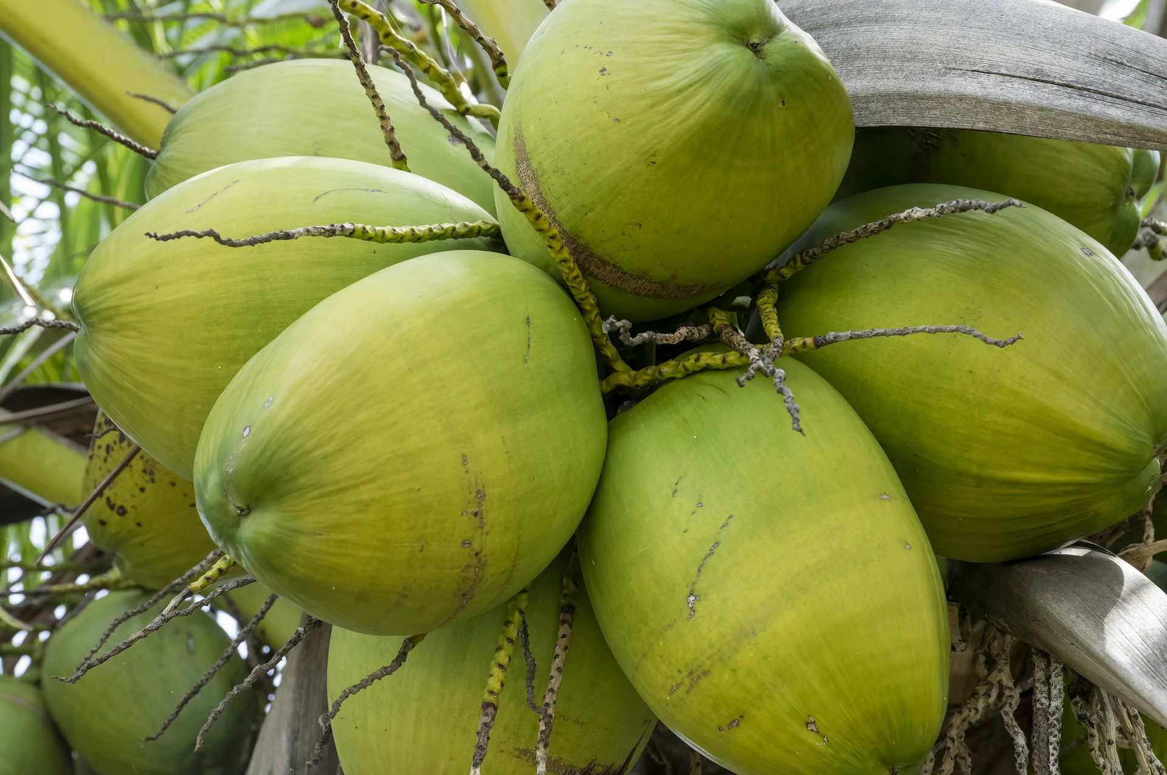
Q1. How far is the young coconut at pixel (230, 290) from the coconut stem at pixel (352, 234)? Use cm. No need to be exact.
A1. 8 cm.

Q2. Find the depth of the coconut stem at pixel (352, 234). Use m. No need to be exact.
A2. 0.67 m.

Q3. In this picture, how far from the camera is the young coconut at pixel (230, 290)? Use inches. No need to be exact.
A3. 28 in.

